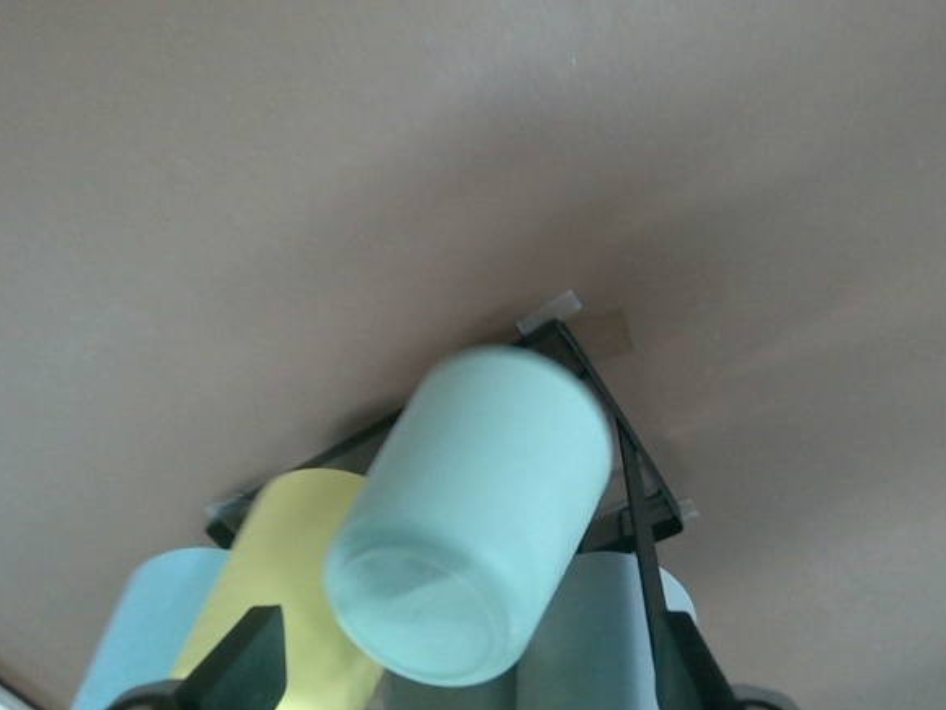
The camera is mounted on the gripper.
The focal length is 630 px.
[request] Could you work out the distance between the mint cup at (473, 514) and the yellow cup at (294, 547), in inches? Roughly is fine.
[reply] approx. 3 in
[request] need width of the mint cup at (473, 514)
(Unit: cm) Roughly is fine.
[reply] approx. 6 cm
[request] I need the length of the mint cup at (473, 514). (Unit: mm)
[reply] approx. 106 mm
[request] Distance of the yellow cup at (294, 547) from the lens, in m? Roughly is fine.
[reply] approx. 0.21 m
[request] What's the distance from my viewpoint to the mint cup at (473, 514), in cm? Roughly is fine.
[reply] approx. 17 cm
